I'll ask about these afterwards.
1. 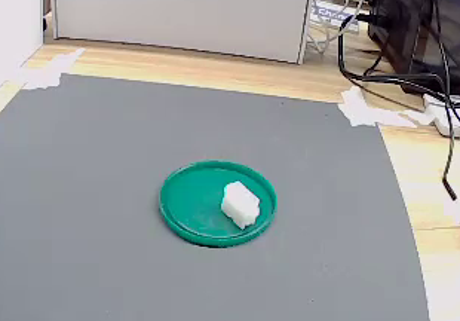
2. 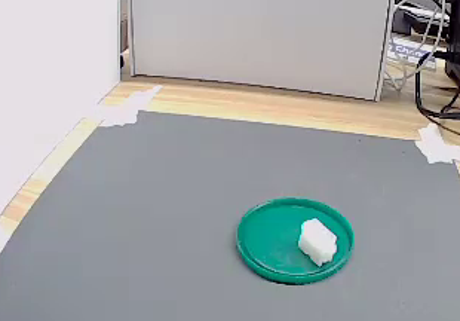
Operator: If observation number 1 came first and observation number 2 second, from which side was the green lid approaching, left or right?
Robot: left
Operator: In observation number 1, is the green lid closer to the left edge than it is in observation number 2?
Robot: yes
